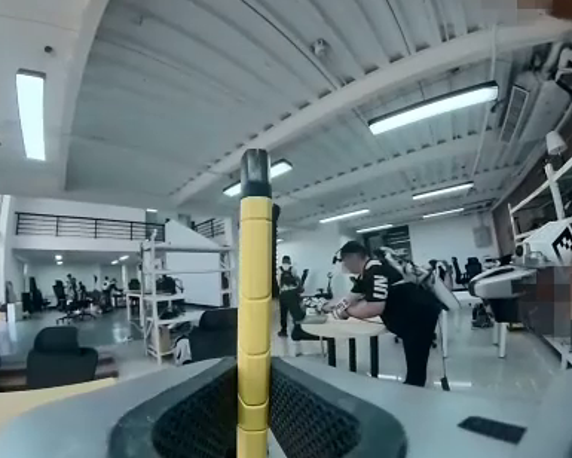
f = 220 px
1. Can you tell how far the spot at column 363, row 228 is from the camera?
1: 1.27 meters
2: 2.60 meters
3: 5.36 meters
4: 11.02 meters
3
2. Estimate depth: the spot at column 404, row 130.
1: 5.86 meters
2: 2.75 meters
2
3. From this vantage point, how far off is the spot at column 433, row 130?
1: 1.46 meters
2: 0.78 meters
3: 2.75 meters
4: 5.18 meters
3
